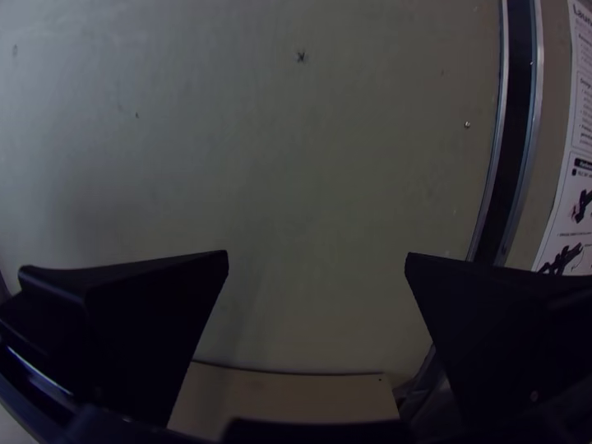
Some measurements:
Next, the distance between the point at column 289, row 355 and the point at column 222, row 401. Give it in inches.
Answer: Just about 7.6 inches.
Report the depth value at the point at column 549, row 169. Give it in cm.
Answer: I'd estimate 40.6 centimeters.
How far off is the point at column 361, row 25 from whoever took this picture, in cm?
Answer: About 35.9 centimeters from the camera.
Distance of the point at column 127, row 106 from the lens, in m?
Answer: Somewhere near 0.417 meters.
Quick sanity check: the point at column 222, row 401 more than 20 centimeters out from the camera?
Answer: Yes
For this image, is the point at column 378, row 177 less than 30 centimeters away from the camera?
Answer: No
